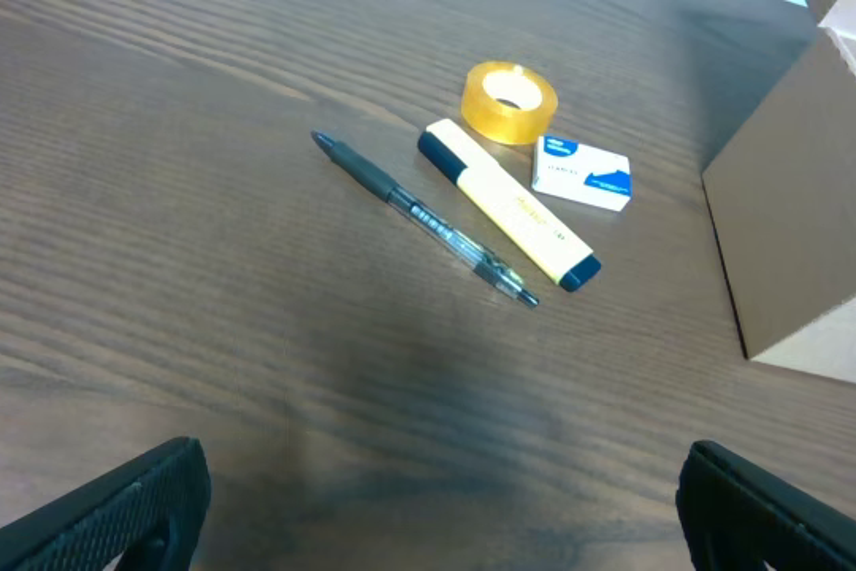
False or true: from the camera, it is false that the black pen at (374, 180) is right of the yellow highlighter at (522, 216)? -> true
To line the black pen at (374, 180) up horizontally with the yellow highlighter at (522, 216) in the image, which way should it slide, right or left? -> right
